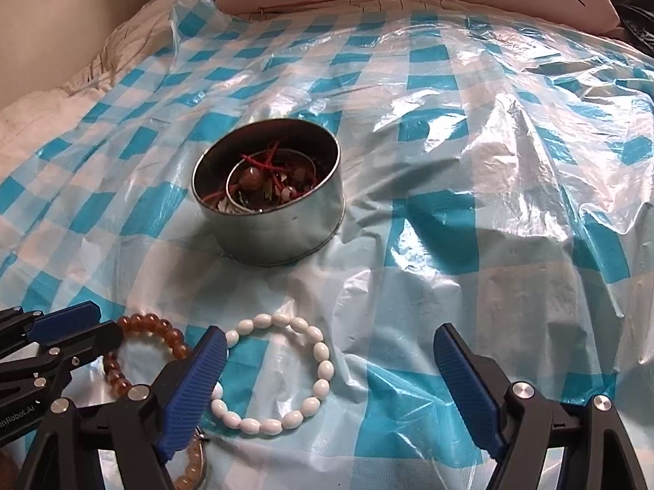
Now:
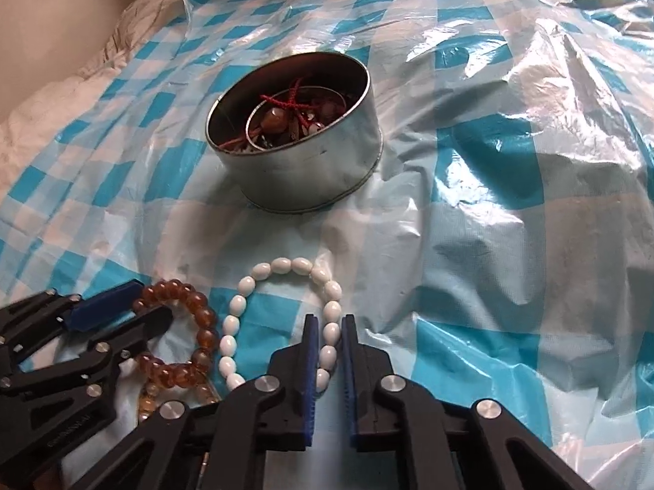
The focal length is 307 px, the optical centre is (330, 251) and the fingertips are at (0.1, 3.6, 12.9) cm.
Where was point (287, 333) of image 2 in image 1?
[257, 368]
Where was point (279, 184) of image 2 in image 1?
[254, 242]
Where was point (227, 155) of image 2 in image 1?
[211, 211]
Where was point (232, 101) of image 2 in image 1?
[215, 155]
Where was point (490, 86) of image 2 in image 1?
[444, 162]
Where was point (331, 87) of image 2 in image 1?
[304, 152]
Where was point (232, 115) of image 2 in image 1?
[213, 169]
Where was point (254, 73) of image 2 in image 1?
[236, 131]
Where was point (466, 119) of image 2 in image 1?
[420, 192]
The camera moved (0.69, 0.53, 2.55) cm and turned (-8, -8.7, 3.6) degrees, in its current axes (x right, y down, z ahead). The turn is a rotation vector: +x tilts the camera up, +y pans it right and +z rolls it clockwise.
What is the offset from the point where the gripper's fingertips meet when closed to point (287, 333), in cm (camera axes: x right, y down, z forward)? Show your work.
Same point in image 1: (257, 368)
Lens distortion: too large to triangulate
Depth ≈ 12.4 cm
Right of the camera ≈ -1.8 cm
Down from the camera ≈ 3.5 cm
From the fingertips = (right, down, depth) - fingertips = (-1.8, 3.5, 12.4) - (0.1, 3.6, 12.9) = (-1.9, -0.1, -0.5) cm
Is that point where the fingertips would close? yes
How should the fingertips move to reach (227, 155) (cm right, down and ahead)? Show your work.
Same point in image 1: (211, 211)
Lens distortion: small
With the camera's turn undone = (211, 211) rotated by (8, 8.7, -3.6) degrees = (256, 175)
Shift in x = 256 - 227 = 29 px
Pixels from centre = 256 - 330 = -74 px
Depth = (focal length · move right - pixels from centre · move ahead) / shift = (307 · 0.69 - (-74) · 2.55) / 29 = (211.83 - (-188.7)) / 29 = 400.53 / 29 = 13.8 cm
Right of the camera ≈ -5.0 cm
Down from the camera ≈ -4.6 cm
From the fingertips = (right, down, depth) - fingertips = (-5.0, -4.6, 13.8) - (0.1, 3.6, 12.9) = (-5.1, -8.2, 0.9) cm
Is that point where the fingertips would close? no
